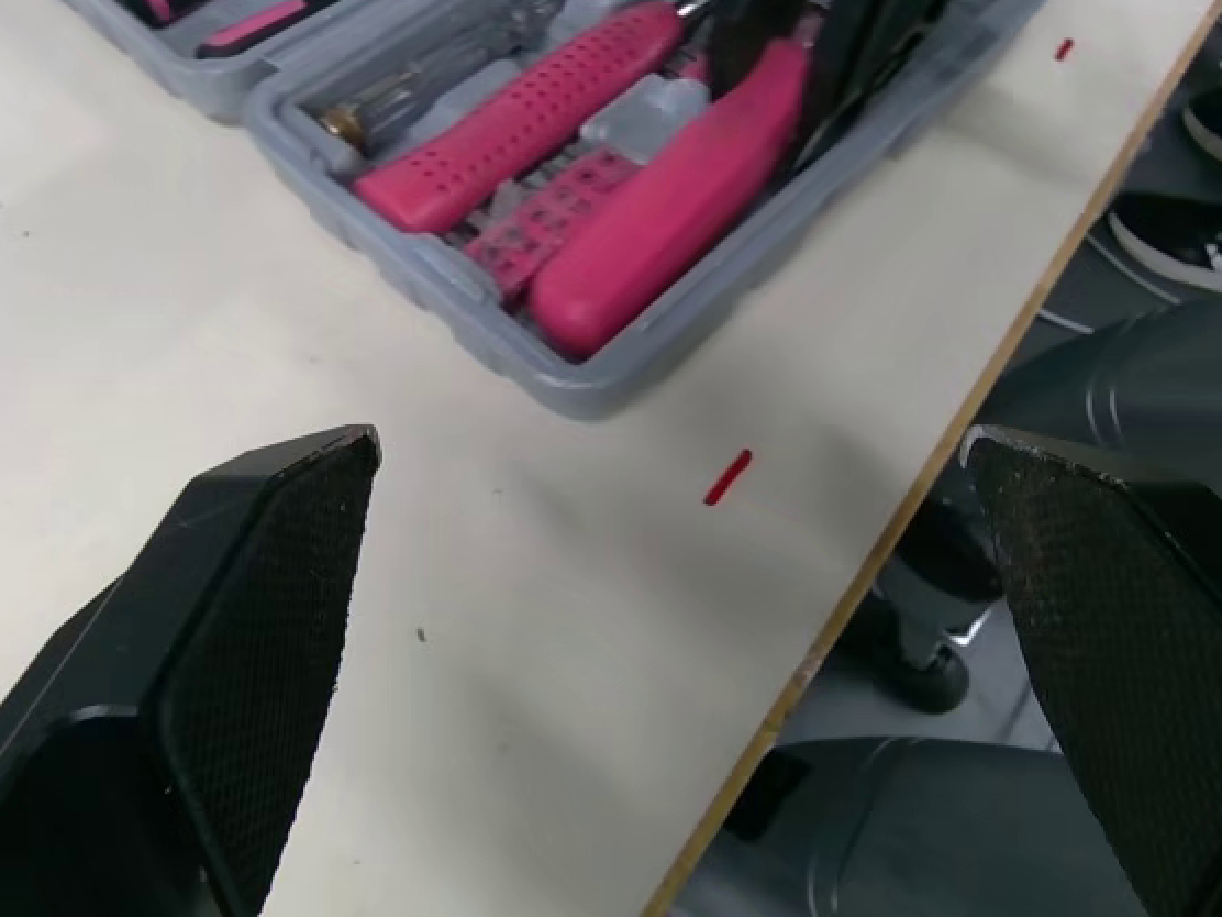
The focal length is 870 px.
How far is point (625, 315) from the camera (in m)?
0.183
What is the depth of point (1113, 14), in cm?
27.3
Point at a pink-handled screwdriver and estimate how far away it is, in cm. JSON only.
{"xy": [451, 174], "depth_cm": 20.0}
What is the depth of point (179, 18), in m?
0.241
